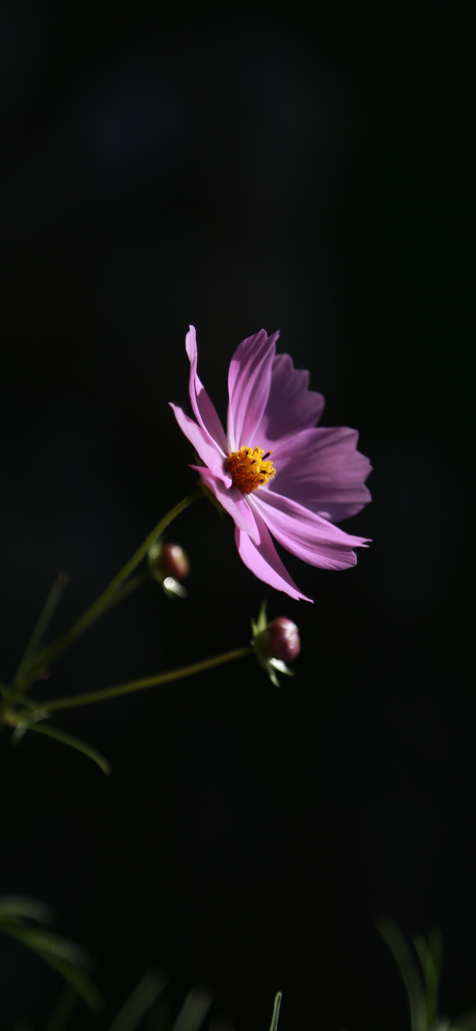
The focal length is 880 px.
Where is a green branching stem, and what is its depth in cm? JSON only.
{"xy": [136, 684], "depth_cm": 19.3}
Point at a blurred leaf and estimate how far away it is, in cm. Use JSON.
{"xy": [72, 743], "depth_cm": 20.7}
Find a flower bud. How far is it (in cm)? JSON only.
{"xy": [275, 643], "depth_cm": 21.3}
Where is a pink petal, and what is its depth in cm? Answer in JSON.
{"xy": [202, 397], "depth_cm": 21.0}
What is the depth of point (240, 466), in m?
0.227
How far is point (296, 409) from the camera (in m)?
0.252
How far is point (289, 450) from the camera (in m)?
0.248
